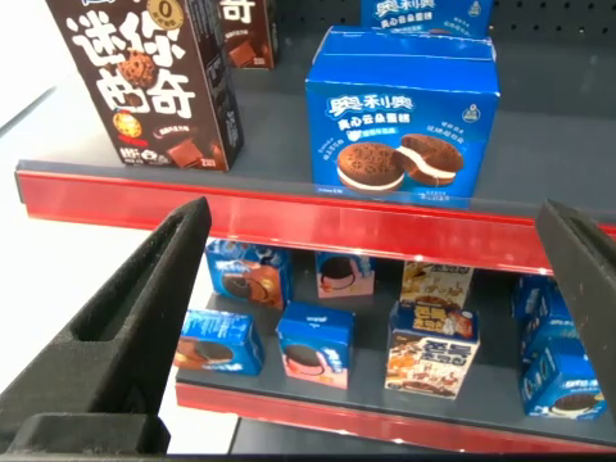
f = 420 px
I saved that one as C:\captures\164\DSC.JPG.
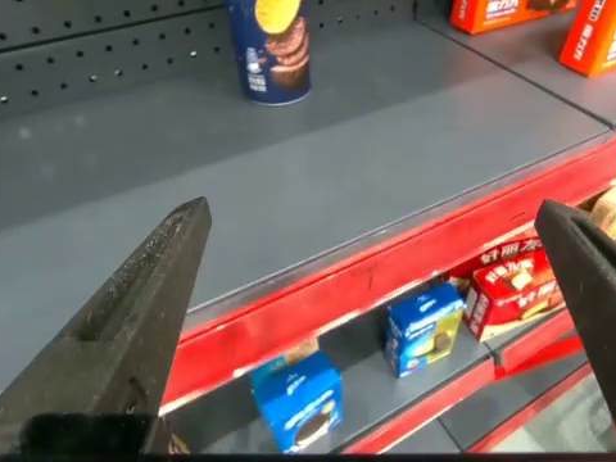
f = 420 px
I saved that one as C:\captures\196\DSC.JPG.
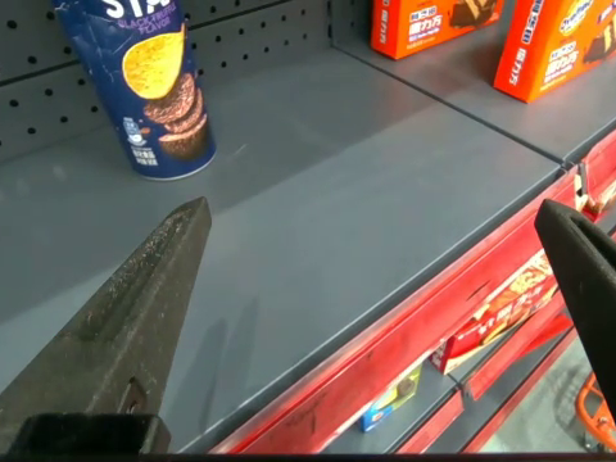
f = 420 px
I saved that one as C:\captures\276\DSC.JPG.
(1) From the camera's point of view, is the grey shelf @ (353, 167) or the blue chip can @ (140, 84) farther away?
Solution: The grey shelf is deeper.
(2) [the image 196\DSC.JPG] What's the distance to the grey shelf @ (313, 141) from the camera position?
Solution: Roughly 13.8 inches.
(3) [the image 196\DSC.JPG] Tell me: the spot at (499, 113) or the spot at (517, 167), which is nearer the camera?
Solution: The spot at (517, 167) is in front.
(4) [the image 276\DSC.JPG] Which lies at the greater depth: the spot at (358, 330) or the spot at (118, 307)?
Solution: My answer is the spot at (358, 330).
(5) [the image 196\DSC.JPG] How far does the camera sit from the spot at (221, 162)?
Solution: It's roughly 13.3 inches from the lens.
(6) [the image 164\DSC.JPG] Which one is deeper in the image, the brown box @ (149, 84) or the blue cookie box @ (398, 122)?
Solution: The brown box is the more distant one.
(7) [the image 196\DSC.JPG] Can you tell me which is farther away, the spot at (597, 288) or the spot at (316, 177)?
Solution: Looks like the spot at (316, 177).
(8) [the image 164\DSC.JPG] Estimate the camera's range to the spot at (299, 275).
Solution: About 28.9 inches from the camera.
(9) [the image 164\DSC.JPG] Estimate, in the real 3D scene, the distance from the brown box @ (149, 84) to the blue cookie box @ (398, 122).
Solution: It comes to 6.9 inches.
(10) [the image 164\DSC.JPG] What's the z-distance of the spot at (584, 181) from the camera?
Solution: Roughly 11.7 inches from the viewpoint.
